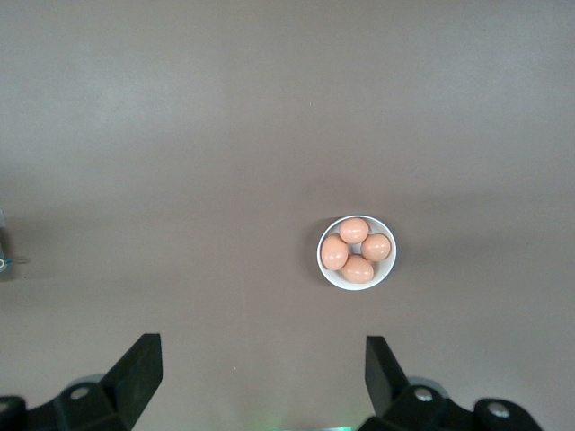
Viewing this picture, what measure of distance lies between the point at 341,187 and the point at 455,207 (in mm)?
184

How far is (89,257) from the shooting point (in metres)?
0.570

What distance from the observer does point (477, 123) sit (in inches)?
20.38

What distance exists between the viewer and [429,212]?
550mm

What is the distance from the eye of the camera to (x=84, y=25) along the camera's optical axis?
48.7 cm

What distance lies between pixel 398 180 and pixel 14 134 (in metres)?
0.591

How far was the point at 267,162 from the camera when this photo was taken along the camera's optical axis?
532 mm

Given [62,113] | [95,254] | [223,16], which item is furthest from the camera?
[95,254]

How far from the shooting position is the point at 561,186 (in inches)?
21.19

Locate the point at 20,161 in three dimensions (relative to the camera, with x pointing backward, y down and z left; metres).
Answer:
(-0.533, -0.086, 0.417)

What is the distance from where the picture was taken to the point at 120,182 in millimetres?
541

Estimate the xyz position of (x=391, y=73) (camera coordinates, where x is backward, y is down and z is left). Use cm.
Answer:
(-50.2, -20.9, -14.7)

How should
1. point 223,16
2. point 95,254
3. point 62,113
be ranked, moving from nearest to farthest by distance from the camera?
point 223,16, point 62,113, point 95,254

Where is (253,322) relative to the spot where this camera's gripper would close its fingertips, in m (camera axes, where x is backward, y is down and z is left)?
(-0.433, 0.122, 0.051)

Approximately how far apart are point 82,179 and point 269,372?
0.450m

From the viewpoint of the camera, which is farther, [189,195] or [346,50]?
[189,195]

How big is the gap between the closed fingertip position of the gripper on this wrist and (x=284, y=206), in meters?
0.392

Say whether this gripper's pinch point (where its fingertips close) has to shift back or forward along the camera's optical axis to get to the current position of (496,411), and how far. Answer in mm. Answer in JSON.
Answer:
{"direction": "back", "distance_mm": 69}

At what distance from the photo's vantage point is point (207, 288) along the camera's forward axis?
0.582 meters

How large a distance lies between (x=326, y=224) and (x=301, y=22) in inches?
11.70

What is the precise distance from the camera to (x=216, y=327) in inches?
23.57

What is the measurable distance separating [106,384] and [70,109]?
52.8cm

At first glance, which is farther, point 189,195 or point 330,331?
point 330,331

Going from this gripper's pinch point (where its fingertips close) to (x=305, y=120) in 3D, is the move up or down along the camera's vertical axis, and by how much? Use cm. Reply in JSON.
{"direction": "up", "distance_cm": 20.3}

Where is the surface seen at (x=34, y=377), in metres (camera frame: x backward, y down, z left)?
(-0.621, 0.290, 0.460)

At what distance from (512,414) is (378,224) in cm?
43.7
